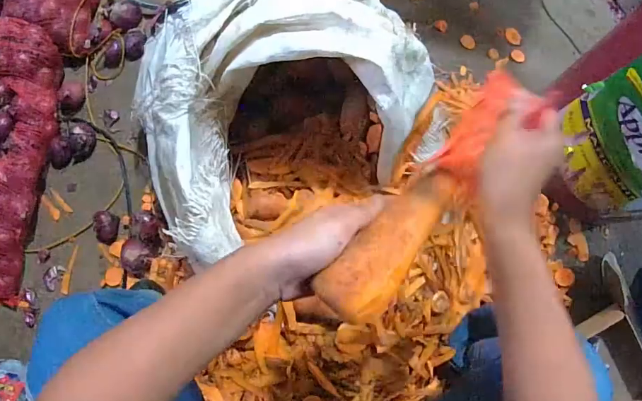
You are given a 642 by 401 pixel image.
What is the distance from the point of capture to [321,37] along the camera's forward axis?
50.6 cm

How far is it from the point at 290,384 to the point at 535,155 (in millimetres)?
467

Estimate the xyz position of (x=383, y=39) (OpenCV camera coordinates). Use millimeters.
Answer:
(72, -191, 486)

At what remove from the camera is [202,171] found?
2.039ft

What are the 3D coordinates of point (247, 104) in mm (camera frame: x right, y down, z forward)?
(-150, -196, 870)

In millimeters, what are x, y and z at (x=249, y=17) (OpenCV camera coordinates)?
(-95, -245, 542)

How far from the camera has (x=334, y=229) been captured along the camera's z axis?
0.997 ft

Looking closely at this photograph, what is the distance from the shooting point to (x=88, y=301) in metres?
0.338

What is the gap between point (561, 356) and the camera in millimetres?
275

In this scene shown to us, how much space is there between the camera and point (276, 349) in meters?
0.586

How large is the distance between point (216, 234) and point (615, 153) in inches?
27.05

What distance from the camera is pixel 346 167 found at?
2.265ft

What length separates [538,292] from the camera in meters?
0.294

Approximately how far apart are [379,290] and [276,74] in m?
0.700

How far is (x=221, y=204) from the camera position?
2.063 feet
